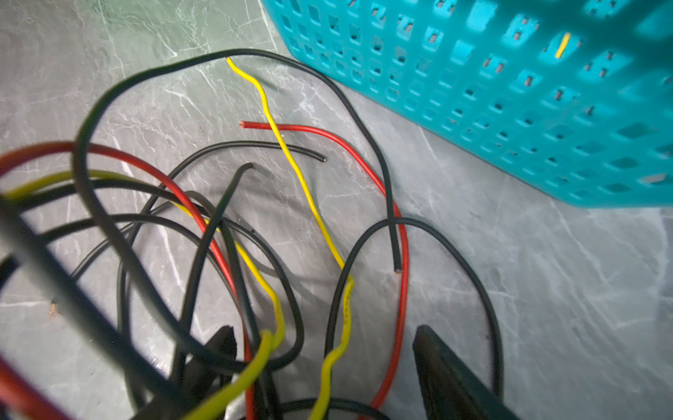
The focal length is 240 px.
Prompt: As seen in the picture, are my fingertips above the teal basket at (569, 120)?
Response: nope

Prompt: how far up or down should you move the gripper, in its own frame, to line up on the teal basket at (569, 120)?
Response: up 7.6 cm

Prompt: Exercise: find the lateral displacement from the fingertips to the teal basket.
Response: right 8.0 cm

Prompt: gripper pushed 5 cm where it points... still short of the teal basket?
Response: nope

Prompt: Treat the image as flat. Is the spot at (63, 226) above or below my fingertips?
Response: above

